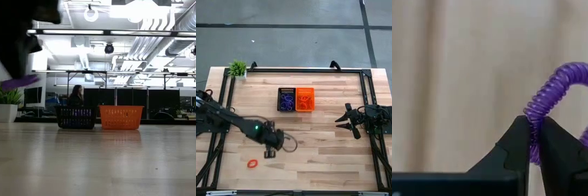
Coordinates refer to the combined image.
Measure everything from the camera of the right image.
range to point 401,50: 19.8 cm.
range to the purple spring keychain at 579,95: 18.3 cm.
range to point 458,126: 19.8 cm.
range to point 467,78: 19.3 cm.
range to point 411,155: 20.6 cm.
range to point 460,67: 19.3 cm.
